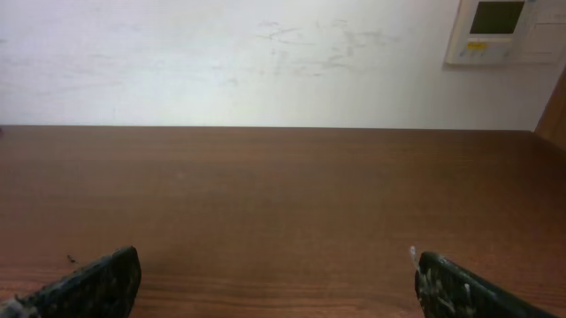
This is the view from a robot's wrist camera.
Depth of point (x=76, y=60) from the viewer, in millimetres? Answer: 565
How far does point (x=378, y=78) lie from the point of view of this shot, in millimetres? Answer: 574
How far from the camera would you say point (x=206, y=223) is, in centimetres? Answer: 36.2
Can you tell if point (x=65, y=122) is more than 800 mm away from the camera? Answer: no
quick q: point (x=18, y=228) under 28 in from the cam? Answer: yes
